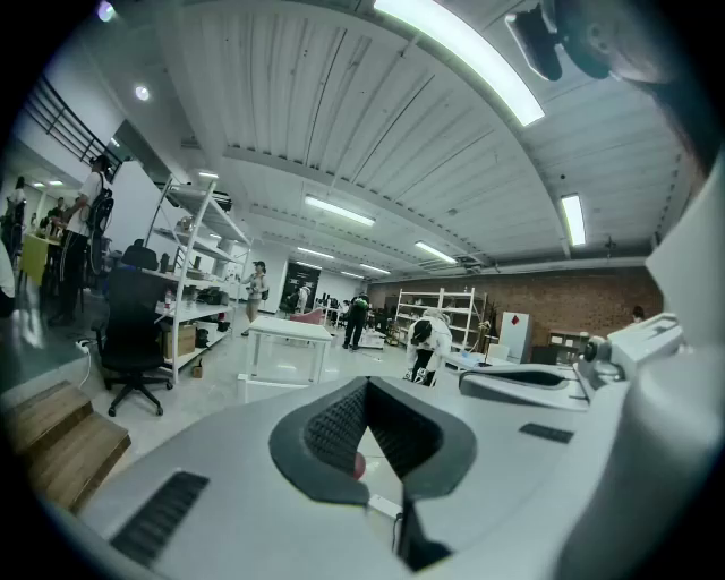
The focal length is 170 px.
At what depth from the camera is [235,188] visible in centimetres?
248.6

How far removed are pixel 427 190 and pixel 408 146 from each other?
2.626 feet

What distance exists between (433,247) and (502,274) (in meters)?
2.06

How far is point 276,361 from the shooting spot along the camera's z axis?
8.017 ft

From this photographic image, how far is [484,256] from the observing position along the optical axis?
3625 mm

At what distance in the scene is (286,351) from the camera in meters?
3.00

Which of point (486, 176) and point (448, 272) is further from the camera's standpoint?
point (448, 272)

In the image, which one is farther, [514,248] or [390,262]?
[390,262]

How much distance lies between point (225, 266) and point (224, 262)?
105 mm

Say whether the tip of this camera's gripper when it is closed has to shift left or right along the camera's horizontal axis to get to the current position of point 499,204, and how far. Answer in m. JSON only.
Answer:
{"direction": "right", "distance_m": 2.005}

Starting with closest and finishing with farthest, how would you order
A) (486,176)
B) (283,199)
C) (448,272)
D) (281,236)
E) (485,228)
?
(486,176)
(485,228)
(283,199)
(448,272)
(281,236)

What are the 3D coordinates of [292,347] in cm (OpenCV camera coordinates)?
(-150.0, 121.3, 337.1)

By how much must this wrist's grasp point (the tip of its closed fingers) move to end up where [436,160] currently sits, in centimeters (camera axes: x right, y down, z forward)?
(86.5, -160.7, 153.8)

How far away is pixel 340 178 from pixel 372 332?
370.6 centimetres

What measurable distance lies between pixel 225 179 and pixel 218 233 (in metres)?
1.00

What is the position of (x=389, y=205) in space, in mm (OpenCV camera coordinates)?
(418, -1384, 2595)

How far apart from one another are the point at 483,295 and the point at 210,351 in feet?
18.59

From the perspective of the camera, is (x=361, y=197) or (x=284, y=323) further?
(x=361, y=197)

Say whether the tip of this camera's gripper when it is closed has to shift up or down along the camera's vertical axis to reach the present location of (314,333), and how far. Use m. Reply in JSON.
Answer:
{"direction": "down", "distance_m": 0.398}

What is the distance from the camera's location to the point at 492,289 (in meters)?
3.69

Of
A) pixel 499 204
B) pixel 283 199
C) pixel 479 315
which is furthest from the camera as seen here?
pixel 479 315

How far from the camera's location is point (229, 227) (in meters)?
2.06

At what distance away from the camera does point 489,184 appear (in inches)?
67.00

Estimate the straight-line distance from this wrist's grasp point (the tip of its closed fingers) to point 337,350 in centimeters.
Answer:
403.3

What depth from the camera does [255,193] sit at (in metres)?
2.97

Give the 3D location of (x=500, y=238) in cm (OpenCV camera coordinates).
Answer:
(271.0, -103.1, 277.3)

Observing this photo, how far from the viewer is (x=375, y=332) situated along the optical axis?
182.23 inches
